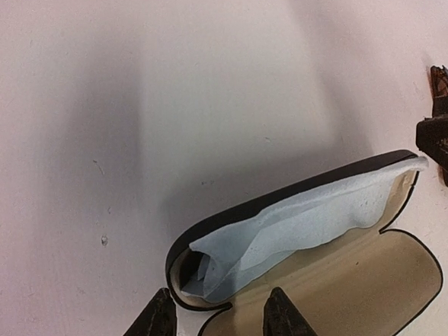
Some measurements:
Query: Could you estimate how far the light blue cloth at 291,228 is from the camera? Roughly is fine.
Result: Approximately 5 in.
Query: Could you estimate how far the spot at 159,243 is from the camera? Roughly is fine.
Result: Approximately 5 in.
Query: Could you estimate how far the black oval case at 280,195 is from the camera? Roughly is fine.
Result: Approximately 4 in.
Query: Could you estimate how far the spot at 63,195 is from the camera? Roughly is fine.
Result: Approximately 5 in.
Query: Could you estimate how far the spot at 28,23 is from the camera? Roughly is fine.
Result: Approximately 5 in.
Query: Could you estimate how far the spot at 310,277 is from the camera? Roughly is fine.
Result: Approximately 5 in.
